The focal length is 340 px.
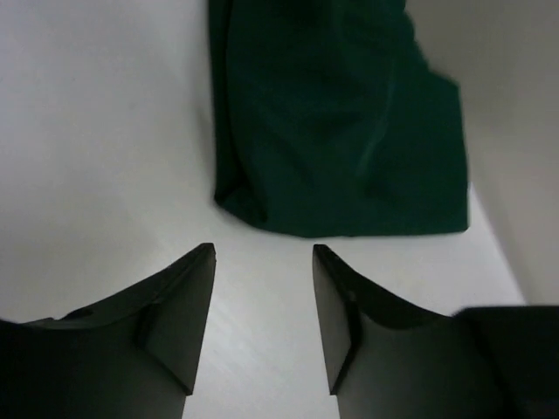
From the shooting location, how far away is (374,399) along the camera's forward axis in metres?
0.066

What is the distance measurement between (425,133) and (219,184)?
27.0 centimetres

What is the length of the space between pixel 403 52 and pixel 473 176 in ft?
0.750

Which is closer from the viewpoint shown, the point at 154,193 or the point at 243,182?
the point at 154,193

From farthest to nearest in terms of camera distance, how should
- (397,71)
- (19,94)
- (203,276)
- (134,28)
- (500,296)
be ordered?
(500,296), (397,71), (134,28), (19,94), (203,276)

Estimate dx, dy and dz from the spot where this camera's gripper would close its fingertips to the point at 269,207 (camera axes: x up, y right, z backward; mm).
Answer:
(21, -3, -103)

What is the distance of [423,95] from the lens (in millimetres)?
405

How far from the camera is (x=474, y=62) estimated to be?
16.64 inches

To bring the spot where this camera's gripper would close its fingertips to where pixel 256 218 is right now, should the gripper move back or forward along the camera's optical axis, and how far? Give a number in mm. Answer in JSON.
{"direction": "forward", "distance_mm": 112}

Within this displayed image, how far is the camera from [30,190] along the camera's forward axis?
0.190 m

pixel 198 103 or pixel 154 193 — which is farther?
pixel 198 103

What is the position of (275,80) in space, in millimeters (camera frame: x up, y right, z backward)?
(108, -5, -275)

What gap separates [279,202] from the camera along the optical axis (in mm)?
256

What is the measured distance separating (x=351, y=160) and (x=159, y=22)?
7.19 inches

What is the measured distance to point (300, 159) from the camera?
26.4cm

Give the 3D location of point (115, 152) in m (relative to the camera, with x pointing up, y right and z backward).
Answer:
(0.040, -0.107, -0.219)

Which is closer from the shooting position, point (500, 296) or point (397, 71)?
point (397, 71)

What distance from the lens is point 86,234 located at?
204 millimetres

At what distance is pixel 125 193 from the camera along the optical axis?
0.721ft

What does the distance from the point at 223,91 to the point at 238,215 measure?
101 millimetres

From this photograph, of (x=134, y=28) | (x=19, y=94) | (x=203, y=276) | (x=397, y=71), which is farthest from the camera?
(x=397, y=71)

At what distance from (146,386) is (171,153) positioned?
19.3 centimetres

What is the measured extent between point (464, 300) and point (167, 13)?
1.550 ft

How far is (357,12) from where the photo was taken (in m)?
0.355

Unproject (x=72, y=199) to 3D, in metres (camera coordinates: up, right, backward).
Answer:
(0.009, -0.125, -0.202)

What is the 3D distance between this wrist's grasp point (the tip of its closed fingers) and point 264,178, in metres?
0.108

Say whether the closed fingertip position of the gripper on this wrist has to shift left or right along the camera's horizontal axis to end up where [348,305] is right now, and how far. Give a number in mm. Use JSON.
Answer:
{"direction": "right", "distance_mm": 22}
